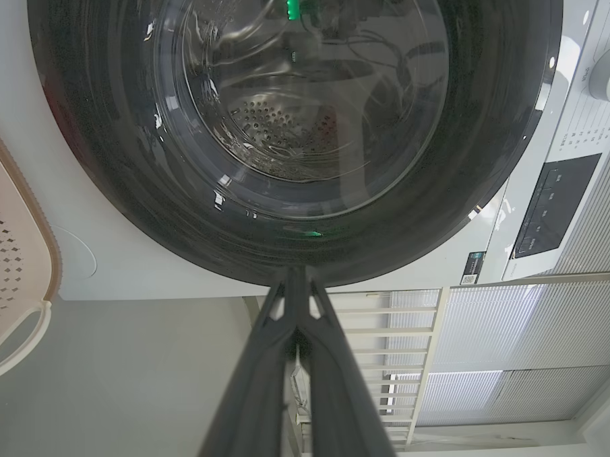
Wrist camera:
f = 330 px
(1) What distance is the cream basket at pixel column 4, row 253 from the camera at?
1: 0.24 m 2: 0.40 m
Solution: 2: 0.40 m
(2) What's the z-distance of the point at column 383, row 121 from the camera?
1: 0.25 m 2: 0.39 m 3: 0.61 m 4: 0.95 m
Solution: 2: 0.39 m
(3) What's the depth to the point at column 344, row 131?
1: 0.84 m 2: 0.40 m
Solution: 2: 0.40 m
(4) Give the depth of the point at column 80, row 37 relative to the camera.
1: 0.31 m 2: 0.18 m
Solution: 1: 0.31 m
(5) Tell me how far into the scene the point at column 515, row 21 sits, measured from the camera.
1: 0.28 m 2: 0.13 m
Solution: 1: 0.28 m
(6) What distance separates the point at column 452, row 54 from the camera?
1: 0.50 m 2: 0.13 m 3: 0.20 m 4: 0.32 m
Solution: 4: 0.32 m
